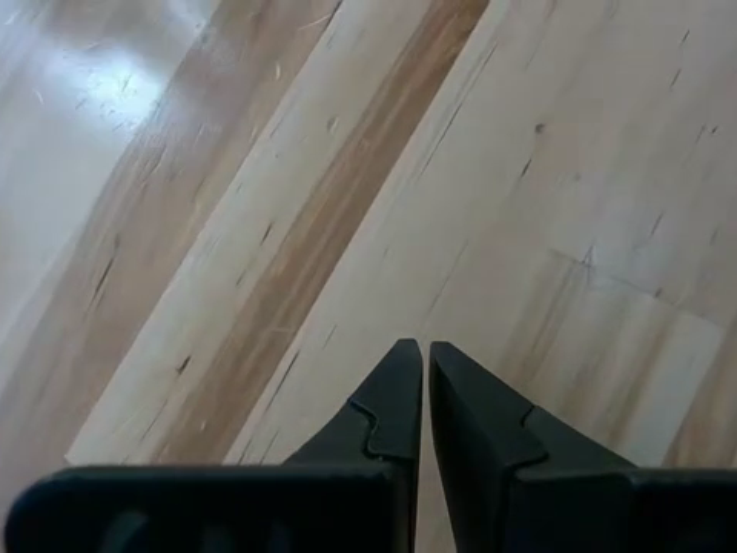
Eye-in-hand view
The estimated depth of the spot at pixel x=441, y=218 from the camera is 13.0 cm.
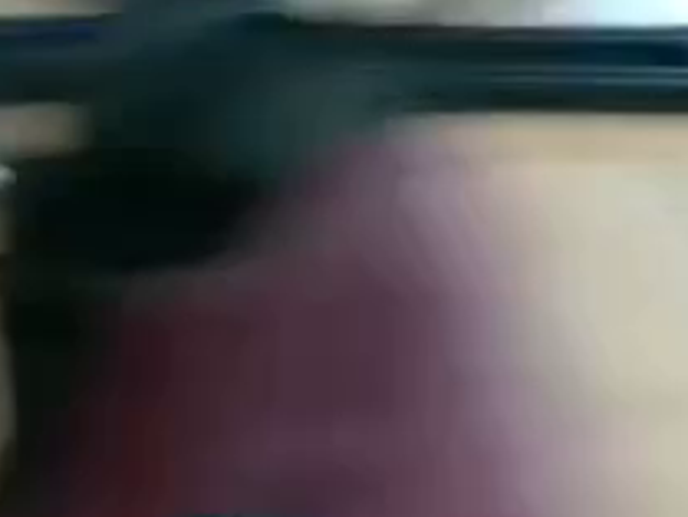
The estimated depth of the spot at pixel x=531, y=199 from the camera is 61.8 cm.
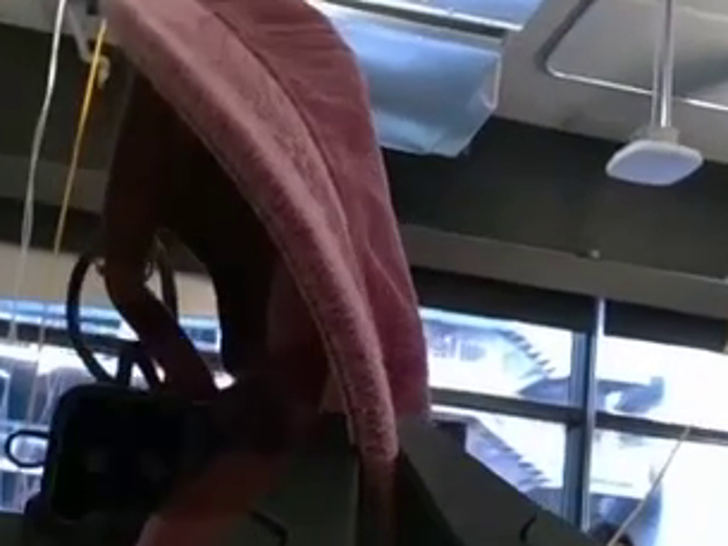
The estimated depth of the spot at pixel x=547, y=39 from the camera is 339.9 cm.
